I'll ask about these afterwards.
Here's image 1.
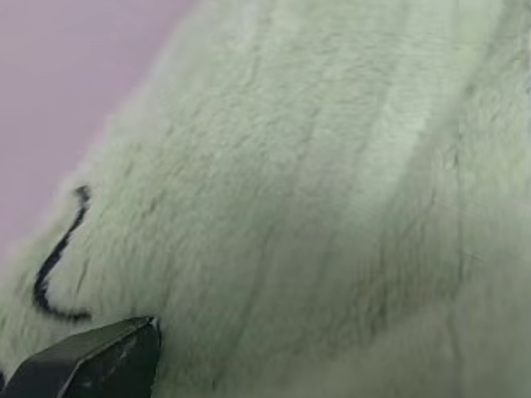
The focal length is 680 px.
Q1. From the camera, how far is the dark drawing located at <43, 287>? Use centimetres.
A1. 11.2

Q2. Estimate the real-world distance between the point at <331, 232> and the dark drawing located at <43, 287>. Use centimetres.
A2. 4.8

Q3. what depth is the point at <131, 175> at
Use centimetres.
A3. 12.2

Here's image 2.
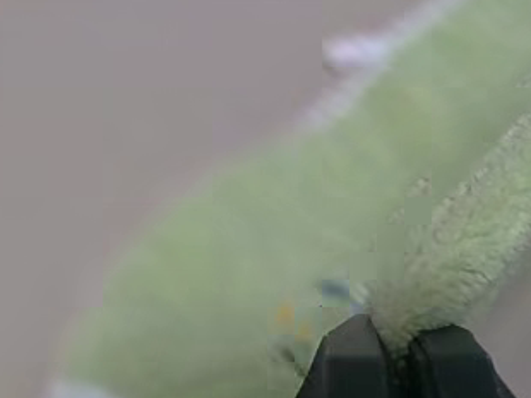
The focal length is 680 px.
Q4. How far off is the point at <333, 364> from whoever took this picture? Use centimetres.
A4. 7.4

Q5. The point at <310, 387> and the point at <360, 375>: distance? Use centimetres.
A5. 0.6

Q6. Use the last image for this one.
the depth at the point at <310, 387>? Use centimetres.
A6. 7.2

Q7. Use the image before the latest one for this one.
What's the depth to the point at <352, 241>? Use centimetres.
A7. 10.4

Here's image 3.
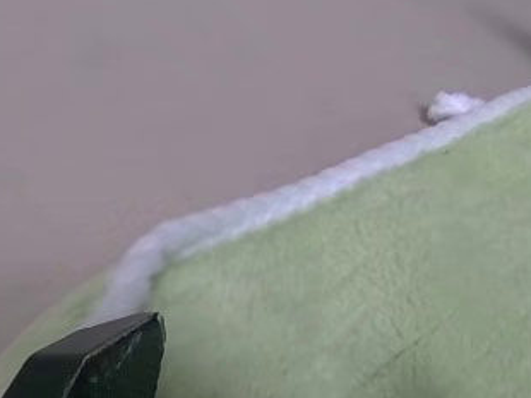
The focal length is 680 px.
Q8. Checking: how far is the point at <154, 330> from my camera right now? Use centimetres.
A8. 9.8

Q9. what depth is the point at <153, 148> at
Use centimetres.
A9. 21.3

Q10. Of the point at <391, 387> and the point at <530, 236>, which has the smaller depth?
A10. point at <391, 387>

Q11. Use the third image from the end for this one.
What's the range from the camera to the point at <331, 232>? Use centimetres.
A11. 10.6

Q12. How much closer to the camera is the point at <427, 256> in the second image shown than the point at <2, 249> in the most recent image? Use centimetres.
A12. 8.5

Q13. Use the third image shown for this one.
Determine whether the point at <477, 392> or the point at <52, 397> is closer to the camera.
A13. point at <52, 397>

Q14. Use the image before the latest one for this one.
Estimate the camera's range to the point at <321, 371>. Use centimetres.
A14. 7.3

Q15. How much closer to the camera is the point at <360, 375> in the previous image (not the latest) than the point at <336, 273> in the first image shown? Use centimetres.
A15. 3.0

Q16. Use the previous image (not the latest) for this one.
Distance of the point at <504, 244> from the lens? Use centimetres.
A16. 8.7

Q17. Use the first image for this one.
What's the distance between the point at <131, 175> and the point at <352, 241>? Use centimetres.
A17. 4.2

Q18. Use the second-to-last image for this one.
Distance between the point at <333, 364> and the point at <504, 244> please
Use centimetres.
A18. 3.0

